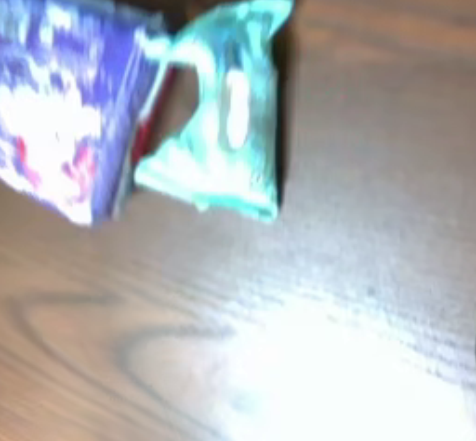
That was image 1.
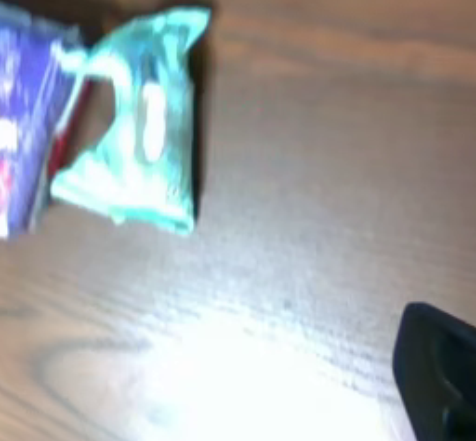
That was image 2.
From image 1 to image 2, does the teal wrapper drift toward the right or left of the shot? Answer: Left.
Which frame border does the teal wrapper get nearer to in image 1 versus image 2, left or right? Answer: Right.
